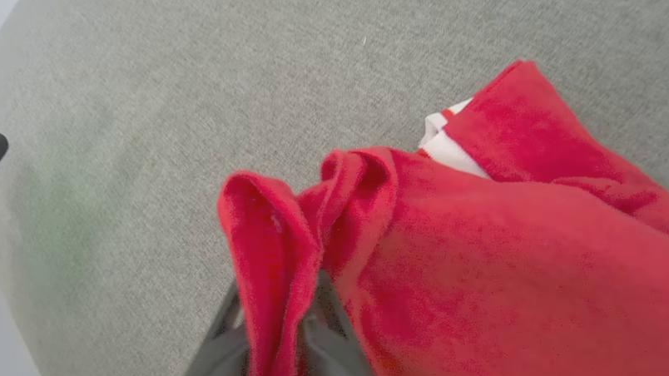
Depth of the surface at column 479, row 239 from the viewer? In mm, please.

134 mm.

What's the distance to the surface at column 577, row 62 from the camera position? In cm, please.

17.0 cm.

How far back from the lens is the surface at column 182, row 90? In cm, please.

23.6 cm.

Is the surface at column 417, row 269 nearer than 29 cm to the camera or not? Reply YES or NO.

YES.

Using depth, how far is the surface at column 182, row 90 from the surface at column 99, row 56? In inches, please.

3.8 in.

